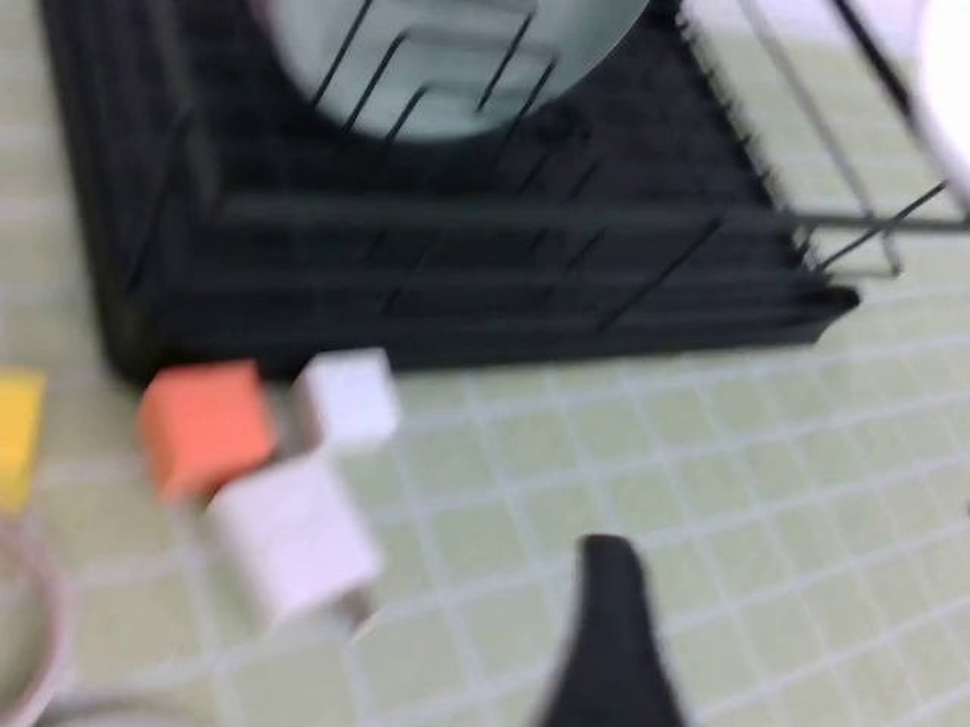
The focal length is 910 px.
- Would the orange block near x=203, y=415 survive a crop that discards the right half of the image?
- yes
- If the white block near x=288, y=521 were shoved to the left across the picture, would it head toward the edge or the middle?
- the edge
